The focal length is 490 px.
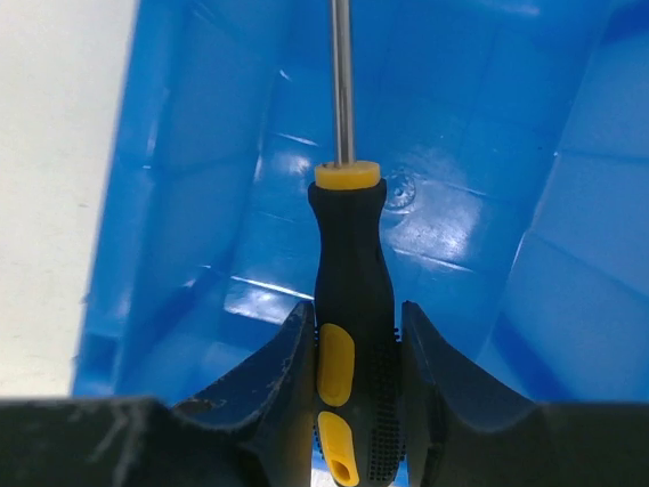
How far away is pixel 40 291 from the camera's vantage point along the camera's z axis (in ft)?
0.778

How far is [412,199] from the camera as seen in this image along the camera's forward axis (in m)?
0.218

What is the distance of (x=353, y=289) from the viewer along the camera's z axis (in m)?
0.123

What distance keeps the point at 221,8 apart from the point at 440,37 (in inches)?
4.31

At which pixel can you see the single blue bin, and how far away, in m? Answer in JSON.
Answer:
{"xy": [614, 135], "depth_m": 0.169}

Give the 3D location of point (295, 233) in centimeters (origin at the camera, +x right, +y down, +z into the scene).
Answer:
(-1.2, -0.4, 22.4)

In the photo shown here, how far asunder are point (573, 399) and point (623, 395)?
0.024 m

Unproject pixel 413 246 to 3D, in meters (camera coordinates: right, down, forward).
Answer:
(0.041, 0.002, 0.223)

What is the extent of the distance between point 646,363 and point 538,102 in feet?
0.405

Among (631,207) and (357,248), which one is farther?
(631,207)

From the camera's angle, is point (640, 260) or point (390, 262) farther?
point (390, 262)

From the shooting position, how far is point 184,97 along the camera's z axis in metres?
0.119

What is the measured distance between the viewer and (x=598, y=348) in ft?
0.480

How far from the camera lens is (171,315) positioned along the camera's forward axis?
0.520ft

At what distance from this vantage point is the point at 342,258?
0.123 meters

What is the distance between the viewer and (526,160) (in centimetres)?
21.1

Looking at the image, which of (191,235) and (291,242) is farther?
(291,242)
